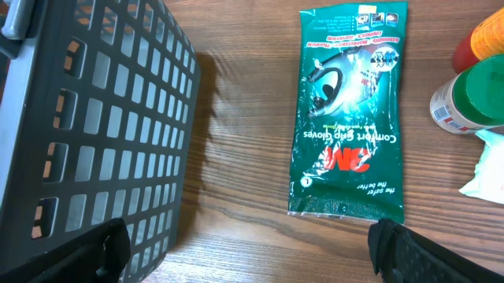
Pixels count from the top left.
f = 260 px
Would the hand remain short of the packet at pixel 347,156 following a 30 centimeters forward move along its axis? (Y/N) N
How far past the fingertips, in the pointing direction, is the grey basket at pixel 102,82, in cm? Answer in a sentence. The approach-axis offset between the TCP and the grey basket is 12.6 centimeters.
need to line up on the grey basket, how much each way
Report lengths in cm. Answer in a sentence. To center the grey basket on the tool axis, the gripper moves 11.6 centimeters left and 2.8 centimeters up.
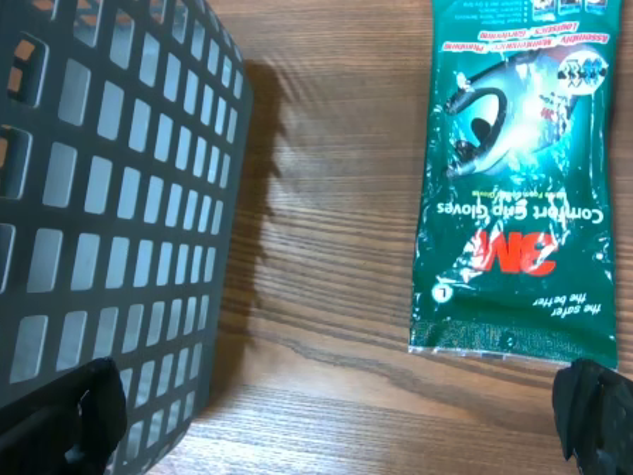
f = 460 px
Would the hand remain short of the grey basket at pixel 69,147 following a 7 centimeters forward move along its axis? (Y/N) Y
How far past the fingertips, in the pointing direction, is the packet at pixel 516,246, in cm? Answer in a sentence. The approach-axis offset between the TCP and the packet at pixel 516,246 is 21.9 centimeters.
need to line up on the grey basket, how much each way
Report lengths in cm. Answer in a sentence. To center the grey basket on the tool axis, the gripper moves 11.8 centimeters left and 1.5 centimeters up.
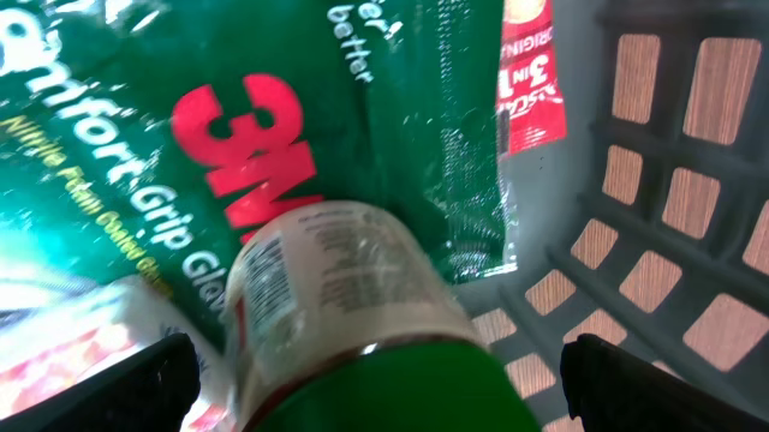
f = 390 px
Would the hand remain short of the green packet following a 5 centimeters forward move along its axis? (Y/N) N
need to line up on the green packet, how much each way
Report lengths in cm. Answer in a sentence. To center the green packet on the tool axis, the gripper moves 4.2 centimeters left and 5.3 centimeters up.
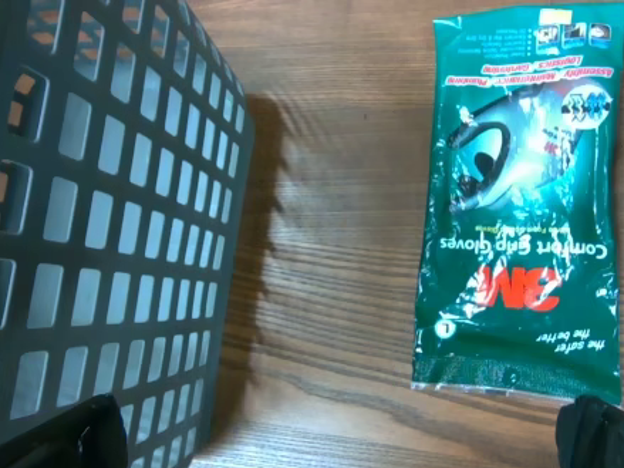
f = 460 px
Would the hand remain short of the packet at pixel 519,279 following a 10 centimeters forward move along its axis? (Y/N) Y
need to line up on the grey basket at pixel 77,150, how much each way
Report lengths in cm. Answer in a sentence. To center the grey basket on the tool axis, the gripper moves 11.6 centimeters left and 2.7 centimeters up.
